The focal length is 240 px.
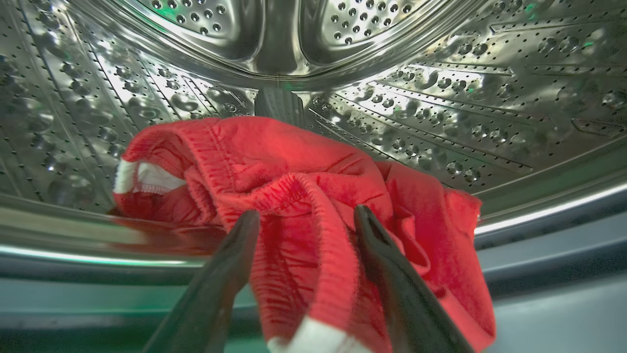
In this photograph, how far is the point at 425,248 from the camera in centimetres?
10.4

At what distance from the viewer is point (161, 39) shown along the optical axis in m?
0.27

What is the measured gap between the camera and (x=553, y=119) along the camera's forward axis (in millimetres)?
177

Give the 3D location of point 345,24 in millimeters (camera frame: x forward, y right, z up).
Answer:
(280, 39, 172)

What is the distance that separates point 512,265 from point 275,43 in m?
0.31

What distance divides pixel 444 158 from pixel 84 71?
338 mm

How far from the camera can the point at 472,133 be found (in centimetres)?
22.0

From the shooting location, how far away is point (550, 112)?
18.2 centimetres

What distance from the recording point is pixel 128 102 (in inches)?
8.57

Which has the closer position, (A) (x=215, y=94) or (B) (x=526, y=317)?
(B) (x=526, y=317)

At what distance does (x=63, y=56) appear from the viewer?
0.19 metres

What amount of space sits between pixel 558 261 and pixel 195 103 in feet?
0.99

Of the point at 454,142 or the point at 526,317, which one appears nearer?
the point at 526,317

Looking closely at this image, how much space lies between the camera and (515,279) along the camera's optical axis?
93 millimetres

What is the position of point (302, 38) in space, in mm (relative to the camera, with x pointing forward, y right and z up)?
(290, -12, 160)

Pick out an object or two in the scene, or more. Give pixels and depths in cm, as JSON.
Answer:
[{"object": "steel drum", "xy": [441, 98], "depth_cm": 25.0}]

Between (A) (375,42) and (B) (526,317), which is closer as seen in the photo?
(B) (526,317)

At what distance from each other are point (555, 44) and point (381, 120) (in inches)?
6.32
